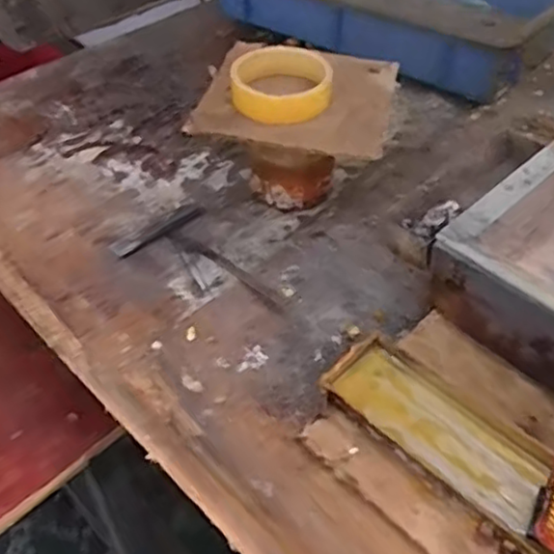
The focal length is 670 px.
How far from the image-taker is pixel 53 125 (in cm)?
76.1

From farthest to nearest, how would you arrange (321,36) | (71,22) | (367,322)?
(71,22) > (321,36) > (367,322)

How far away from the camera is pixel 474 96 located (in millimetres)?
719

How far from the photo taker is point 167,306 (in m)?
0.57

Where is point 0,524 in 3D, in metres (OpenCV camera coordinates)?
(-0.210, 0.187, 0.552)

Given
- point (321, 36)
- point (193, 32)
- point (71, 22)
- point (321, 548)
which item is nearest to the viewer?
point (321, 548)

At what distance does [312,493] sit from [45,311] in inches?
10.61

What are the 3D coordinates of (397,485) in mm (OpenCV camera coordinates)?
(74, 127, 423)

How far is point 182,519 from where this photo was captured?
122.0 centimetres

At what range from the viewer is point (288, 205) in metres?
0.63

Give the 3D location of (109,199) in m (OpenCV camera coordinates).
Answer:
(-0.165, -0.078, 0.670)

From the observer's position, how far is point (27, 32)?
1082mm

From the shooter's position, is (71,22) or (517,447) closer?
(517,447)

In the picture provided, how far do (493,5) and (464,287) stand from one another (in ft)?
2.05

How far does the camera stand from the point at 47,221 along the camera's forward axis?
649 millimetres

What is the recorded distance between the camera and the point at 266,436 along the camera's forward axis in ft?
1.50

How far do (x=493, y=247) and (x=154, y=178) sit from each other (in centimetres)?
37.7

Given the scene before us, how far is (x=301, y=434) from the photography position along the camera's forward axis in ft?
1.49

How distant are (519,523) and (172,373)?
24.7cm

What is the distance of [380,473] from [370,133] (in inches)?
10.09

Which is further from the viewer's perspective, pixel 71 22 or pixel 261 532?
pixel 71 22

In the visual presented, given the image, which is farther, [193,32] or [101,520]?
[193,32]

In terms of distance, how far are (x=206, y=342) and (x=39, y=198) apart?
10.84 inches
